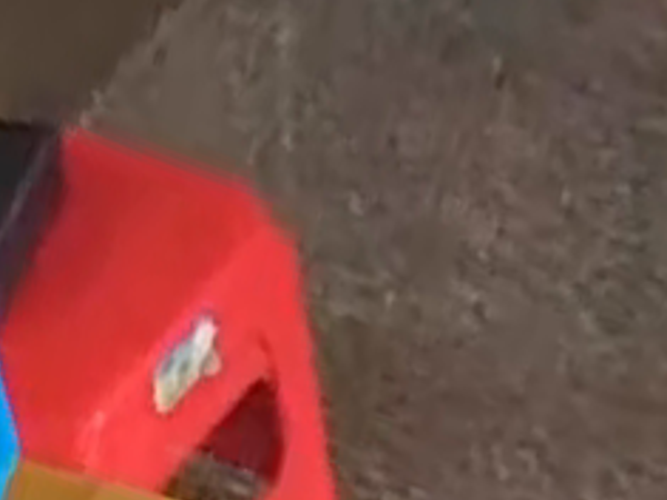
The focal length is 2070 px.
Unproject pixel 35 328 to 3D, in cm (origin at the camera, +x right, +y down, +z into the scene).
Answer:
(-16.1, 4.2, 111.3)

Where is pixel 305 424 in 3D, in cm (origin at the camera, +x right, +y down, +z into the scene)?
(-1.6, 10.0, 118.6)

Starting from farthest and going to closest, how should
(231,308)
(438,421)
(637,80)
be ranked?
(637,80)
(438,421)
(231,308)

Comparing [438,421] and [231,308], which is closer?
[231,308]

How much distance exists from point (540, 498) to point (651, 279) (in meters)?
0.247

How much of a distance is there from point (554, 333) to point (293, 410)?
13.19 inches

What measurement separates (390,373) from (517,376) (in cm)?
8.7

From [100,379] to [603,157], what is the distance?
711mm

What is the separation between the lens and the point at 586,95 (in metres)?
1.717

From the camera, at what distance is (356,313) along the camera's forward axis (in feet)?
4.683

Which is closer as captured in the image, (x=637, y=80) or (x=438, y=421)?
(x=438, y=421)

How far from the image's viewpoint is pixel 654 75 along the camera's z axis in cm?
168.2

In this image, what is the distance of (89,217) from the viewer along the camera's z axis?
1065 millimetres

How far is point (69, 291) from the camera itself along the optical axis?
110.0cm

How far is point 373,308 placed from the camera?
1.456 meters

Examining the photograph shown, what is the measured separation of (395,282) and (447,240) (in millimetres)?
75

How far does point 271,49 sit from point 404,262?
55.4 centimetres

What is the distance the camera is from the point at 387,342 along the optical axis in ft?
4.771

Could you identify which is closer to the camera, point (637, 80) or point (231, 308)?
point (231, 308)

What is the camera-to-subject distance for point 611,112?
67.00 inches

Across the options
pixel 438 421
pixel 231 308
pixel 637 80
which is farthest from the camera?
pixel 637 80

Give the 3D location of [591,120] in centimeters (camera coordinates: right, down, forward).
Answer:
(20.7, -10.4, 170.5)

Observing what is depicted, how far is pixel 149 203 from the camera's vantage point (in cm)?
107.8
